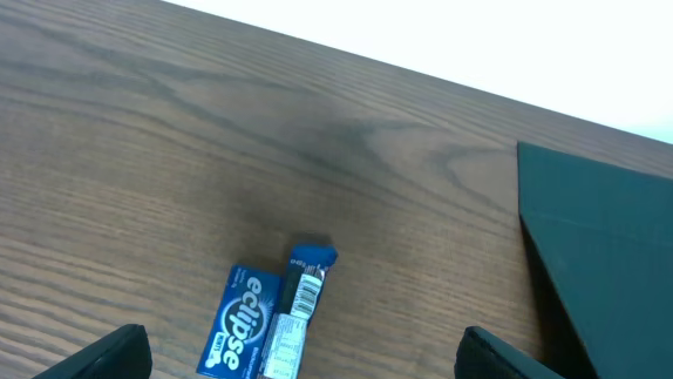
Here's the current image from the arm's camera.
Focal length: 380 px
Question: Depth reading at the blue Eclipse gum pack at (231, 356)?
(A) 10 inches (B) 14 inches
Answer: A

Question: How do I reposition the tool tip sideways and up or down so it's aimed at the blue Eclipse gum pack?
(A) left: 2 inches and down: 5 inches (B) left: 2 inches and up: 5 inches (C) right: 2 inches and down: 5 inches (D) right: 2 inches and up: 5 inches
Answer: A

